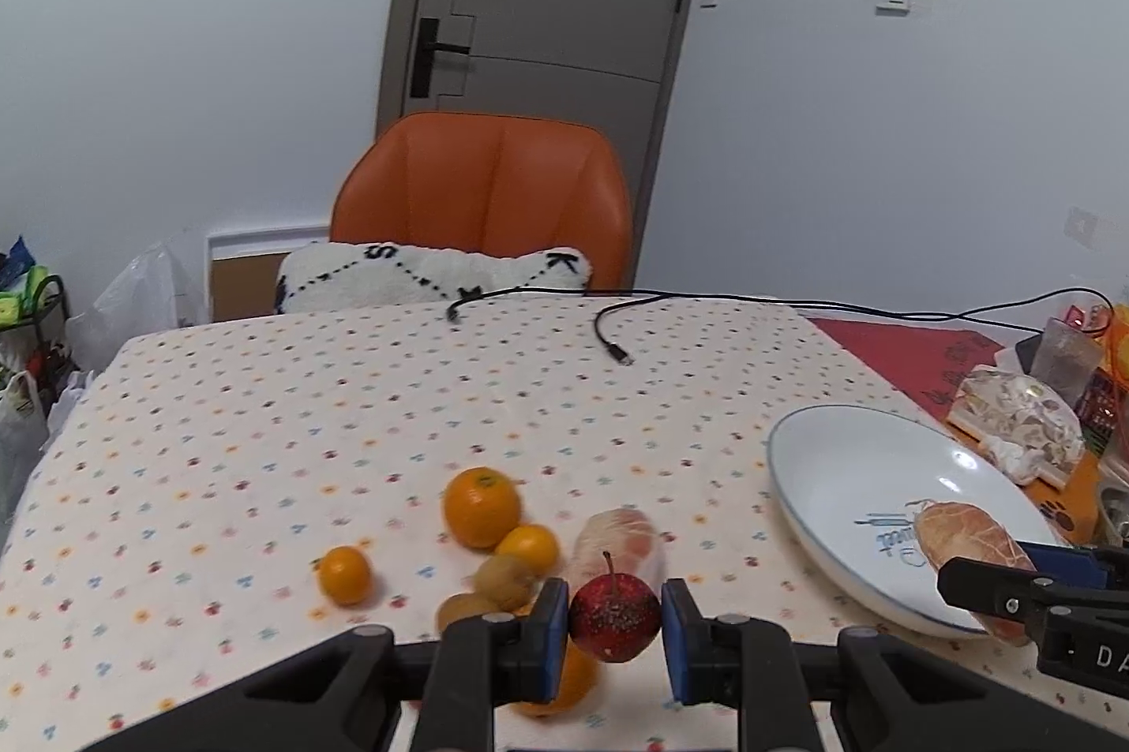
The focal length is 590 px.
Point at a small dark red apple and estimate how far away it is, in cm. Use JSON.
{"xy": [613, 619], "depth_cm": 14.1}
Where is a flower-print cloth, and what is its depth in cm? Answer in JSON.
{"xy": [226, 451], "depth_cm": 29.4}
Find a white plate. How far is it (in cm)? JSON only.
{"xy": [853, 473], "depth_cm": 37.3}
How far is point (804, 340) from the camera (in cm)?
60.1
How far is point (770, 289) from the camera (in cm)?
137.8
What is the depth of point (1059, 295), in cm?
73.2
